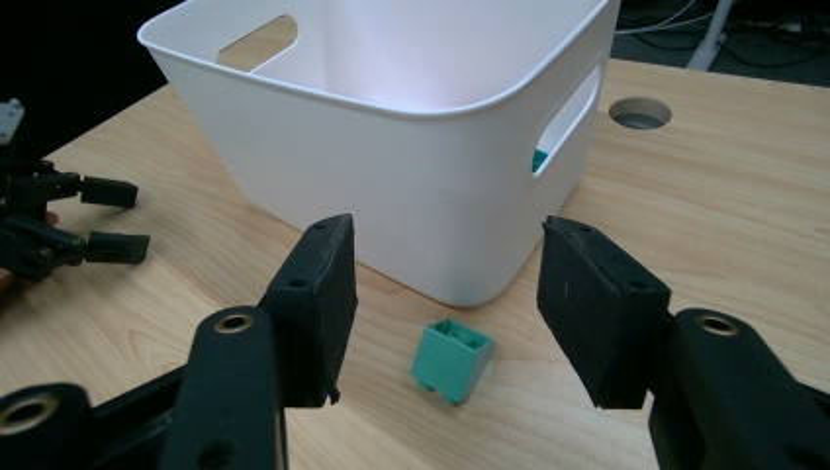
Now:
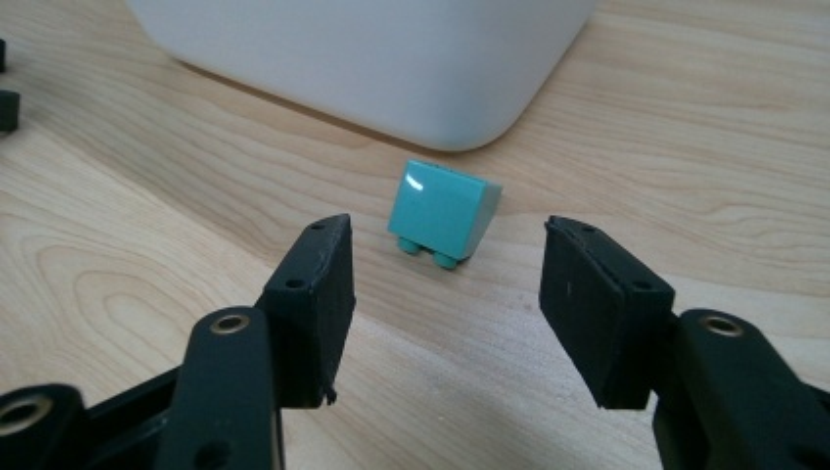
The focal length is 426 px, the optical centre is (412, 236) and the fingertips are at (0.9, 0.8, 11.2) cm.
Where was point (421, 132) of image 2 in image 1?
[436, 285]
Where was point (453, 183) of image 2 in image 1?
[460, 333]
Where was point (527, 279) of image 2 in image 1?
[511, 416]
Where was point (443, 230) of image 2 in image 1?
[451, 371]
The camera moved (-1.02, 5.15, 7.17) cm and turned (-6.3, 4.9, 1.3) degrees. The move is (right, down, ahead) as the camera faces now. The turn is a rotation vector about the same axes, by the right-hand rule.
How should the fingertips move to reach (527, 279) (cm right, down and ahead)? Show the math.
In image 1: (511, 416)
Lens distortion: small
Without the rotation = (511, 416) rotated by (6.3, -4.9, -1.3) degrees = (474, 359)
Shift in y = 359 - 279 = 80 px
Pixels from centre = 359 - 236 = 123 px
Depth = (focal length × move down - pixels from centre × move ahead) / shift = (426 × 5.15 - 123 × 7.17) / 80 = (2193.9 - 881.91) / 80 = 1311.99 / 80 = 16.4 cm
Right of the camera = (x - centre x) × depth / focal length = (527 - 412) × 16.4 / 426 = 4.4 cm
Down from the camera = (y - centre y) × depth / focal length = (279 - 236) × 16.4 / 426 = 1.7 cm
From the fingertips = (right, down, depth) - fingertips = (4.4, 1.7, 16.4) - (0.9, 0.8, 11.2) = (3.5, 0.9, 5.2) cm
Between the fingers? no
